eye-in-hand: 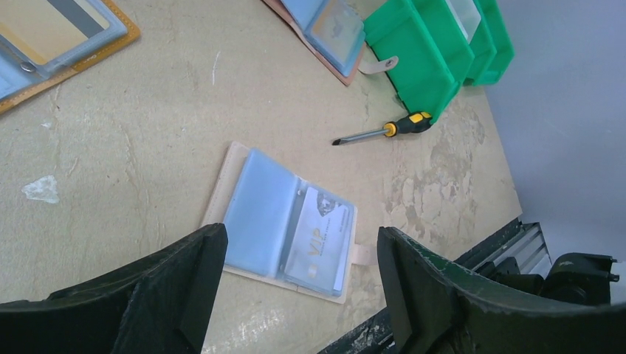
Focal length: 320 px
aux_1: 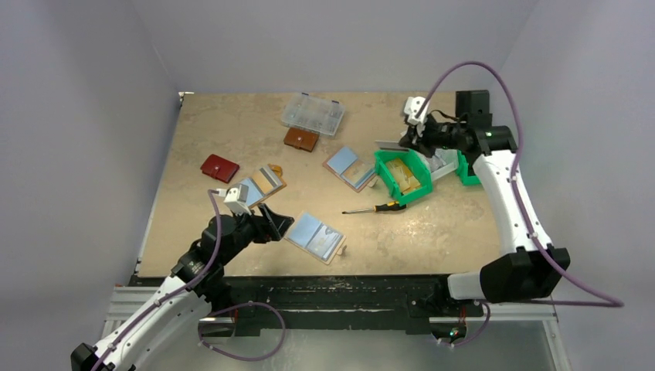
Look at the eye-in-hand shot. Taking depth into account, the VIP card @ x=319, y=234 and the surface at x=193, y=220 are 4.6 inches apart.
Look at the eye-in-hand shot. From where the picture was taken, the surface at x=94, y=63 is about 8.7 inches away.
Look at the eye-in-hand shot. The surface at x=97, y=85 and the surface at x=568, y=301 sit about 21.4 inches from each other.
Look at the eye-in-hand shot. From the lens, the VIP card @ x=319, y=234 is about 11.9 inches away.
